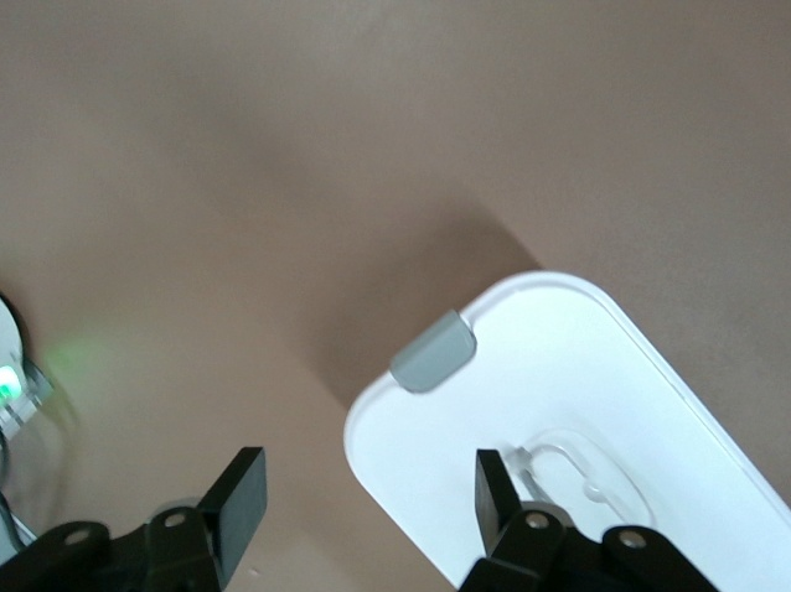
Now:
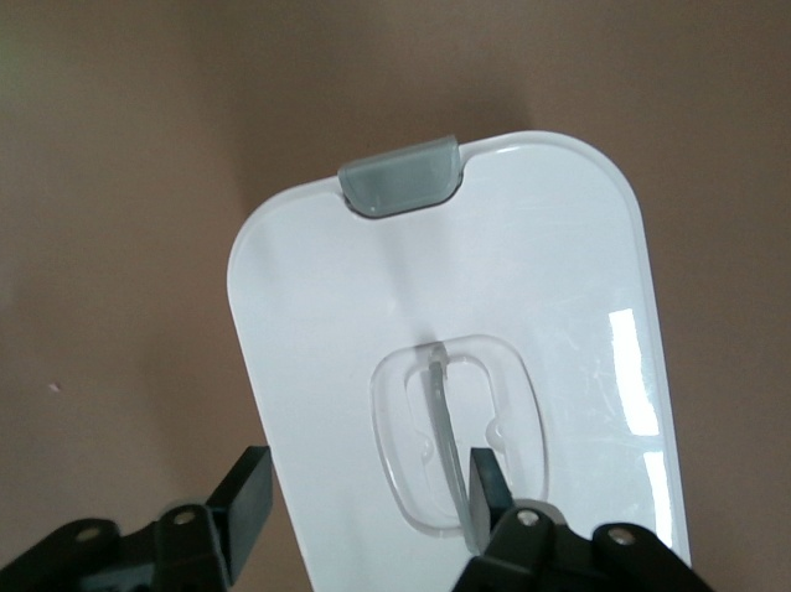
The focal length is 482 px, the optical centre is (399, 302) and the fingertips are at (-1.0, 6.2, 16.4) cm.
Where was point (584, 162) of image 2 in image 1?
[558, 290]
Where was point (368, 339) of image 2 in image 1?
[468, 469]
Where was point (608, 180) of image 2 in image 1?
[581, 293]
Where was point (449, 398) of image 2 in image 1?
[545, 481]
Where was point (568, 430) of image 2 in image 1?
[644, 466]
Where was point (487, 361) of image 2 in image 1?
[559, 443]
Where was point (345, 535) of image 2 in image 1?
out of view
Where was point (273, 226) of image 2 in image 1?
[367, 428]
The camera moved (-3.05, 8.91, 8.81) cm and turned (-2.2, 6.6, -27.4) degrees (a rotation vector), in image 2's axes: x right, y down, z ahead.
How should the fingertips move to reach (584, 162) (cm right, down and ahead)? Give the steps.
In image 1: (558, 290)
Lens distortion: small
Corrected for the turn = (558, 290) rotated by (2.2, -6.6, 27.4) degrees = (493, 332)
Parallax in y = 332 - 162 = 170 px
Pixels from centre = 332 - 302 = 30 px
Depth = (focal length * move down - pixels from centre * move ahead) / parallax = (482 * 8.91 - 30 * 8.81) / 170 = (4294.62 - 264.3) / 170 = 4030.32 / 170 = 23.7 cm
Right of the camera = (x - centre x) * depth / focal length = (584 - 399) * 23.7 / 482 = 9.1 cm
Down from the camera = (y - centre y) * depth / focal length = (162 - 302) * 23.7 / 482 = -6.9 cm
From the fingertips = (right, down, depth) - fingertips = (9.1, -6.9, 23.7) - (-1.0, 6.2, 16.4) = (10.1, -13.1, 7.3) cm
Between the fingers? no
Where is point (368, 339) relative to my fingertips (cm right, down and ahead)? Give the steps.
In image 1: (468, 469)
Lens distortion: small
Corrected for the turn = (468, 469) rotated by (2.2, -6.6, 27.4) degrees = (335, 449)
Parallax in y = 449 - 339 = 110 px
Pixels from centre = 449 - 302 = 147 px
Depth = (focal length * move down - pixels from centre * move ahead) / parallax = (482 * 8.91 - 147 * 8.81) / 110 = (4294.62 - 1295.07) / 110 = 2999.55 / 110 = 27.3 cm
Right of the camera = (x - centre x) * depth / focal length = (368 - 399) * 27.3 / 482 = -1.8 cm
Down from the camera = (y - centre y) * depth / focal length = (339 - 302) * 27.3 / 482 = 2.1 cm
From the fingertips = (right, down, depth) - fingertips = (-1.8, 2.1, 27.3) - (-1.0, 6.2, 16.4) = (-0.8, -4.1, 10.9) cm
Between the fingers? no
